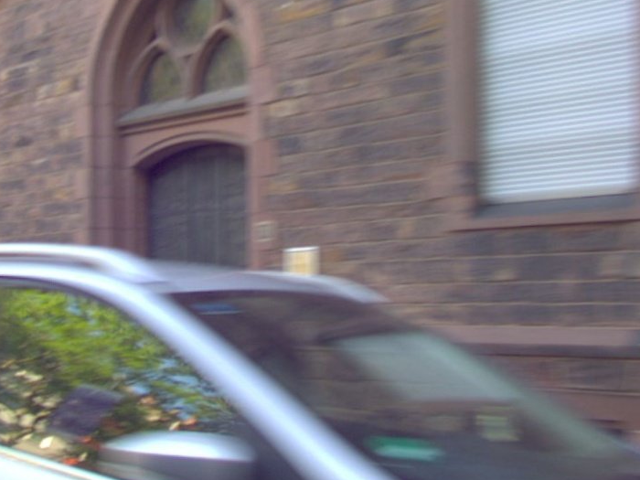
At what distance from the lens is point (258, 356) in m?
3.45

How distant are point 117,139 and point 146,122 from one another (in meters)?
0.36

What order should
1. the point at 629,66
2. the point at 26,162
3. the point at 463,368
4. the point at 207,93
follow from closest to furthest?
1. the point at 463,368
2. the point at 629,66
3. the point at 207,93
4. the point at 26,162

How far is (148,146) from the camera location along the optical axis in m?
8.25

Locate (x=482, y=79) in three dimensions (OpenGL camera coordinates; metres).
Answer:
(1.04, 1.03, -6.35)

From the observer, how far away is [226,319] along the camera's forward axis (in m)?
2.07

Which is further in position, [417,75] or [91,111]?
[91,111]

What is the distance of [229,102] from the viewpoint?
769 centimetres

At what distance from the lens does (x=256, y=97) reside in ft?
23.6

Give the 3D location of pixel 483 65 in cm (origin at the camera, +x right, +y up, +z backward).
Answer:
(106, 113, -642)

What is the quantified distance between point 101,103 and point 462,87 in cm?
353

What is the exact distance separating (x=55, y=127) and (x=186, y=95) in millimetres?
1349

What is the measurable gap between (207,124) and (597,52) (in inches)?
127

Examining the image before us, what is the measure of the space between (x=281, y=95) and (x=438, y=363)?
15.0 ft

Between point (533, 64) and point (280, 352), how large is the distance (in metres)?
3.54

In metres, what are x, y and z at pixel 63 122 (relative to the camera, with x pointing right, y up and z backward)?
(-2.41, 1.09, -8.40)

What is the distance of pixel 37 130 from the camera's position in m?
8.64

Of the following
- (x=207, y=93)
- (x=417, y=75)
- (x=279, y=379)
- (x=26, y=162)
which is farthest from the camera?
(x=26, y=162)

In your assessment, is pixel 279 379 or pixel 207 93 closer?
pixel 279 379

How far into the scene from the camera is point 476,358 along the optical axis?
115 inches

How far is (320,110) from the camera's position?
692 centimetres

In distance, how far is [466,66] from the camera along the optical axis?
20.8ft
